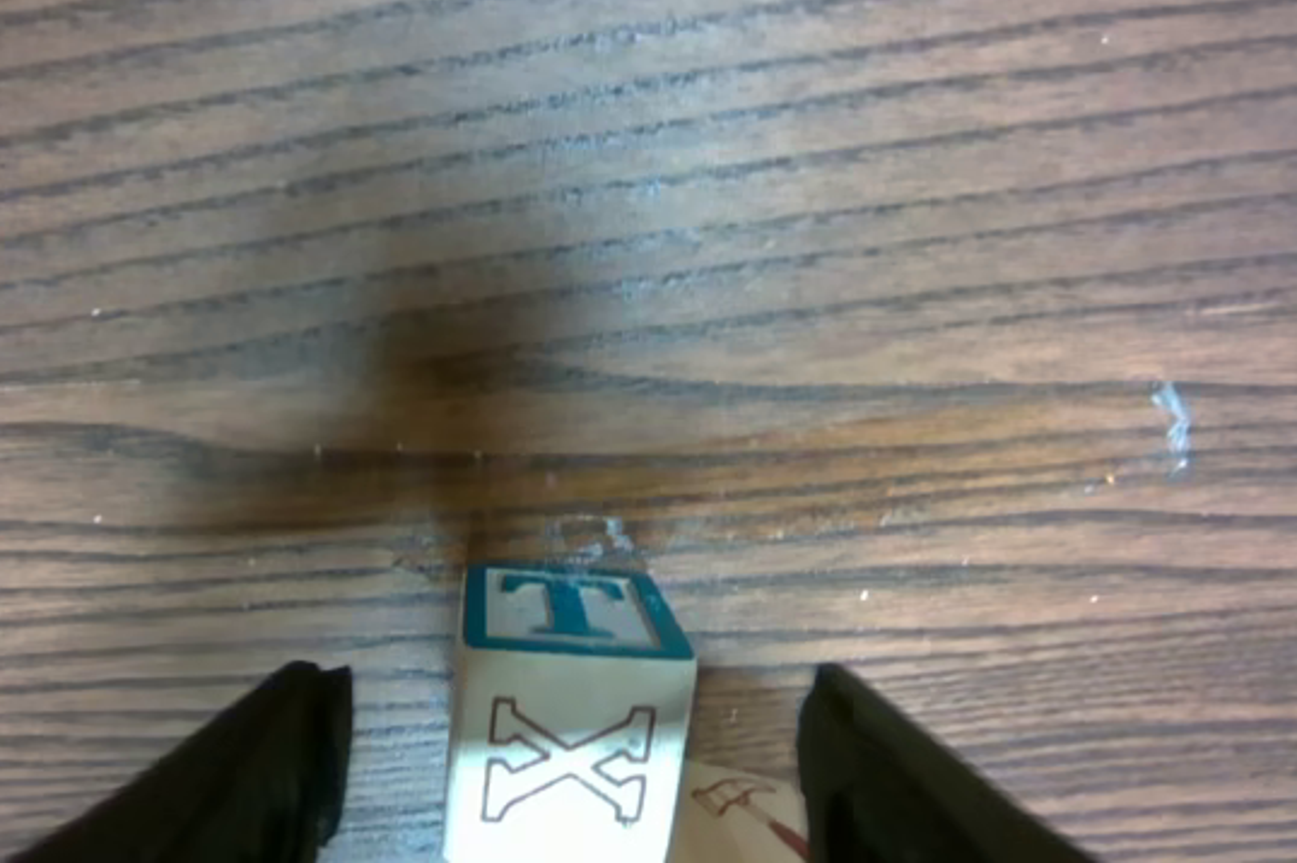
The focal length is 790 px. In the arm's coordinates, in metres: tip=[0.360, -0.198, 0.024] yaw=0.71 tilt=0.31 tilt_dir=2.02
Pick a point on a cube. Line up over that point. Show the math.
Cube: pixel (574, 668)
Where the gripper would land: (540, 707)
Offset right in the picture ≈ 0.004 m
Offset up in the picture ≈ 0.007 m
Picture right, in the arm's axes = (cos(yaw), sin(yaw)) = (cos(0.71), sin(0.71)) = (0.758, 0.652)
Picture up, in the arm's axes = (-sin(yaw), cos(yaw)) = (-0.652, 0.758)
Move = offset right × picture right + offset up × picture up = 0.004 × (0.758, 0.652) + 0.007 × (-0.652, 0.758) = (-0.002, 0.008) m
New position = tip + move = (0.360, -0.198) + (-0.002, 0.008) = (0.358, -0.190) m
Distance to move = √((-0.002)² + 0.008²) = 0.008 m
Already lined up (within 0.02 m)? 0.008 < 0.02, so yes
